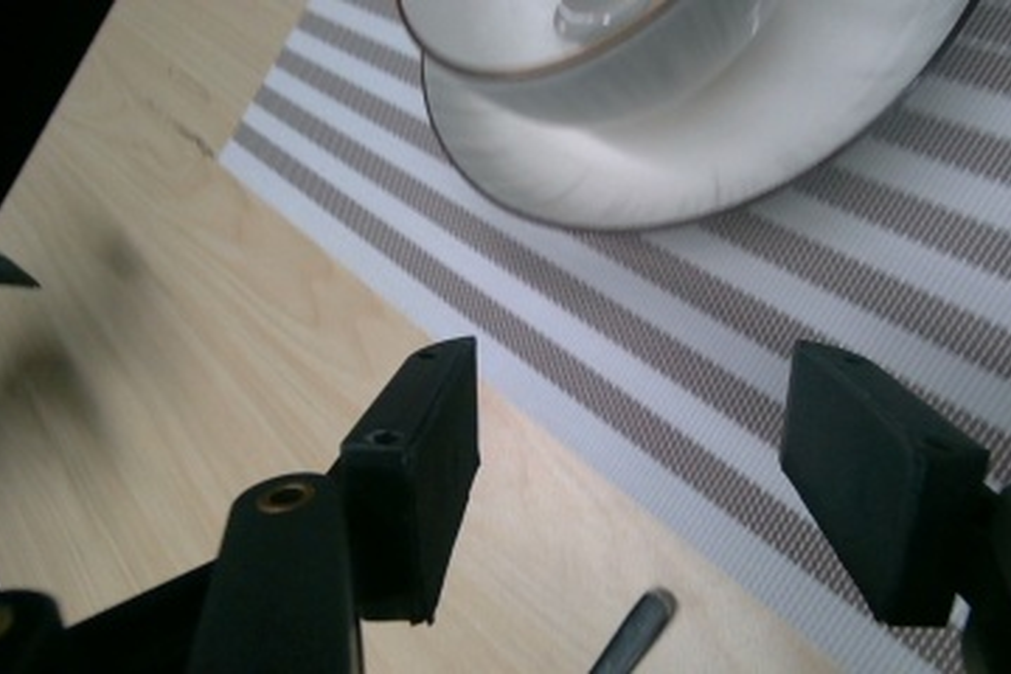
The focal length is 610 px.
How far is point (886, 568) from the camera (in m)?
0.074
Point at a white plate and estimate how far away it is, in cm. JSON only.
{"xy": [666, 167], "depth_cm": 19.5}
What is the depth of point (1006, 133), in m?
0.160
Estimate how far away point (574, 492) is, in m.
0.195
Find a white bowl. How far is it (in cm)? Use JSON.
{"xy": [579, 63], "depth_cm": 13.7}
